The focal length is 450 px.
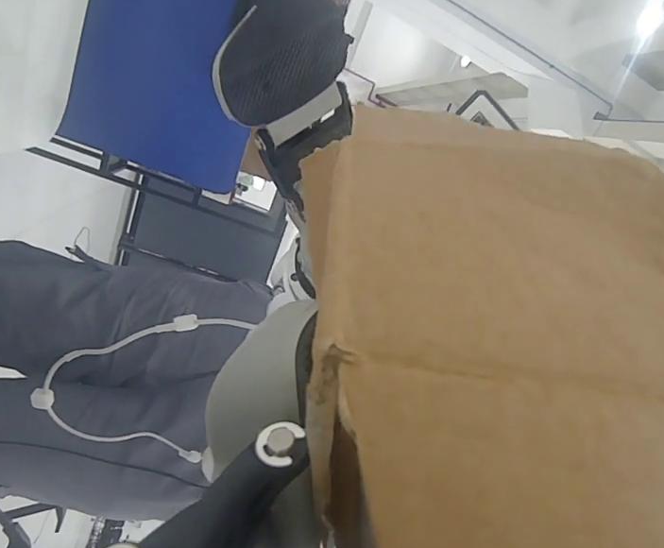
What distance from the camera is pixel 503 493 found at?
60mm

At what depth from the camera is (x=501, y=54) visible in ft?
16.869

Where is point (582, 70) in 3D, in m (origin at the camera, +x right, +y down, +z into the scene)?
(2.736, -2.219, 5.170)

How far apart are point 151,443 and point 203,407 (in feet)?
0.332

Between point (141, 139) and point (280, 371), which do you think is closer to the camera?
point (280, 371)

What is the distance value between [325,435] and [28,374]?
856mm

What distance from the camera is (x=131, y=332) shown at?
0.761m

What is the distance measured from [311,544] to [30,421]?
0.781 metres

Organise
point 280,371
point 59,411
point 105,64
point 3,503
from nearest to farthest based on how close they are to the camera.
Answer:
point 280,371, point 105,64, point 59,411, point 3,503

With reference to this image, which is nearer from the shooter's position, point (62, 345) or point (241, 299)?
point (62, 345)

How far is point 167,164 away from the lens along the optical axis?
1.894ft

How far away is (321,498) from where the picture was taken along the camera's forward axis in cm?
8.1

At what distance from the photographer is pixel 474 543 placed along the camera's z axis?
5.5 centimetres

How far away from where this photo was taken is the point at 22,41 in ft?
1.183

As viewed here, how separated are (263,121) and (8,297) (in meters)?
0.724

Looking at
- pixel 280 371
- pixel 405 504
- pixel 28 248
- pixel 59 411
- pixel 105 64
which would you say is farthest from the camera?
pixel 28 248

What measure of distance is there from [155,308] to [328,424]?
0.776 meters

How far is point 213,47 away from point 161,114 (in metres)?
0.097

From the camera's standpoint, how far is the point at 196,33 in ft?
1.782

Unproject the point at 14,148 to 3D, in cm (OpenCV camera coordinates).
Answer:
(-26.8, -10.6, 39.6)

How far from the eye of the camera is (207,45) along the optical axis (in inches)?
21.78

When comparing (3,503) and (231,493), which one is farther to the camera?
(3,503)

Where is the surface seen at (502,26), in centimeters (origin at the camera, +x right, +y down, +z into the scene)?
(177.3, -256.1, 502.7)
